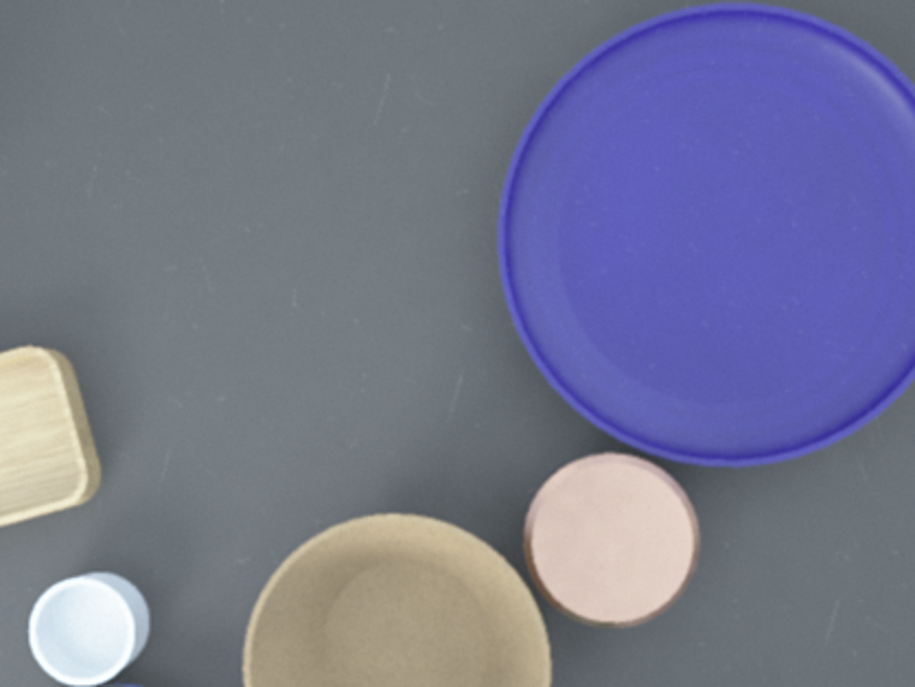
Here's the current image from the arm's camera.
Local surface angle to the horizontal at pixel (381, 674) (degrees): 0
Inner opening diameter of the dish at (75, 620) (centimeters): 5
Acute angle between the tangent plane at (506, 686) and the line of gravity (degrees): 30
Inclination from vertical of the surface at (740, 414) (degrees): 73
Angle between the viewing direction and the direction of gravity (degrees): 5
